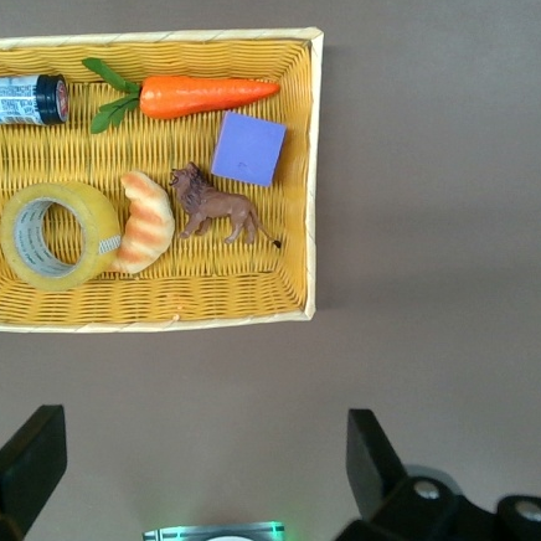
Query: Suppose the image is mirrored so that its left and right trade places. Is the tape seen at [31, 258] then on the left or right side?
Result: right
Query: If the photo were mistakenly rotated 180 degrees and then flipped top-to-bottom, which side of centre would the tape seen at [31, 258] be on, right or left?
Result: right
